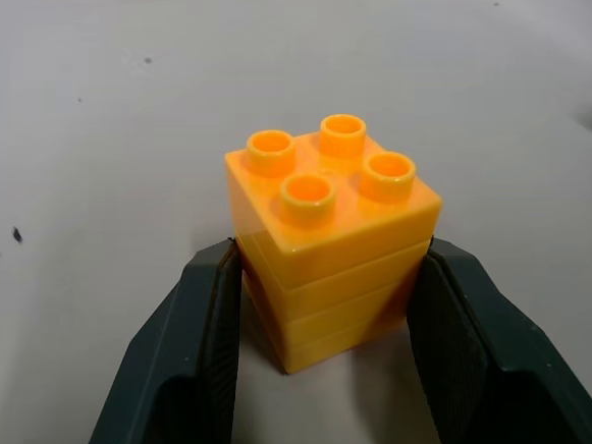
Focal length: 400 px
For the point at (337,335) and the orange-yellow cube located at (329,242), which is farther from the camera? I think the point at (337,335).
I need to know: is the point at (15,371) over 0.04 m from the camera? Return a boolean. true
